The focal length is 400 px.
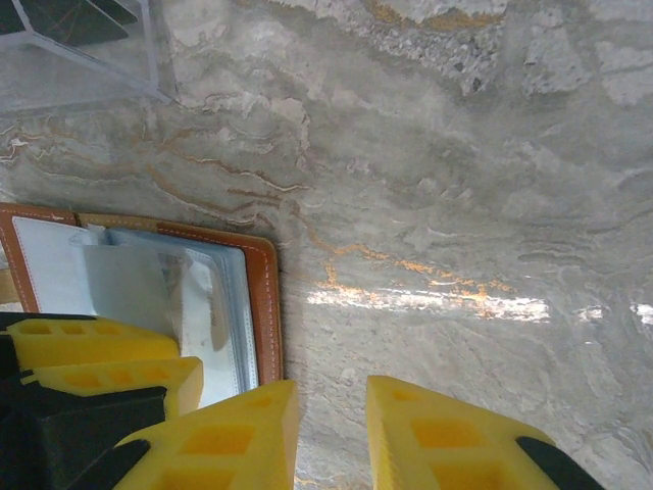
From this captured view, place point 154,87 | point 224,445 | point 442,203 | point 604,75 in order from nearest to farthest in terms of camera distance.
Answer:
point 224,445
point 604,75
point 442,203
point 154,87

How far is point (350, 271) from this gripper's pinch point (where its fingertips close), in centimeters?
5.7

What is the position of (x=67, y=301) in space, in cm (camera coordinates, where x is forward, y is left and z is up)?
(20.7, 13.6, -2.9)

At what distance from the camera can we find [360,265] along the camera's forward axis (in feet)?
0.463

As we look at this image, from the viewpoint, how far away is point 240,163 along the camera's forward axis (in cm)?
14.4

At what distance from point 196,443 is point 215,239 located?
9.6cm

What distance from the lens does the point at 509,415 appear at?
14.0cm

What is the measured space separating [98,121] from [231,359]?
0.112 meters

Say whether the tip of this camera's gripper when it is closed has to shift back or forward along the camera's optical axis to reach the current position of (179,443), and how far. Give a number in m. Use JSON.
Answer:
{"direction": "back", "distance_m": 0.029}

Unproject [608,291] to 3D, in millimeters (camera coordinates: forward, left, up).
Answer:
(114, -81, -13)

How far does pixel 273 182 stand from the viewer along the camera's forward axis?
14.2 centimetres

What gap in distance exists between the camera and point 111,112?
0.158 metres

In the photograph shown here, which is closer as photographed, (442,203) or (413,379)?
(442,203)

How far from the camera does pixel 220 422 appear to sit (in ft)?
0.232

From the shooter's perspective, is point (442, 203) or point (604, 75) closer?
point (604, 75)

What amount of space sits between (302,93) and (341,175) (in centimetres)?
2.9

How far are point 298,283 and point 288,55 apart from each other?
8.0 centimetres

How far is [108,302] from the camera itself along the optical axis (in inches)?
7.21

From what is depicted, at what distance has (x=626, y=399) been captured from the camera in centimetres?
12.3

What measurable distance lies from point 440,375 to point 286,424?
86 mm

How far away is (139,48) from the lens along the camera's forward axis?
5.57 inches

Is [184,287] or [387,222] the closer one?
[387,222]

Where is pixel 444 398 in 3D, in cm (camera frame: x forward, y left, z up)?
(7.7, -2.3, -3.0)

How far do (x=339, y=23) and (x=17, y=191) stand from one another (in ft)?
0.604

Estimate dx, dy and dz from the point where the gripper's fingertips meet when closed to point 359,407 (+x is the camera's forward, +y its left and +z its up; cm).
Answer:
(7.2, -1.2, -3.2)

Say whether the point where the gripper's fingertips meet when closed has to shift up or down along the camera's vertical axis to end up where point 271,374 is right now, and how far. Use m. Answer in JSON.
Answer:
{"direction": "down", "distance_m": 0.018}

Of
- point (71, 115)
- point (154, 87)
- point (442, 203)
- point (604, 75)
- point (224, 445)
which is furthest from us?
point (71, 115)
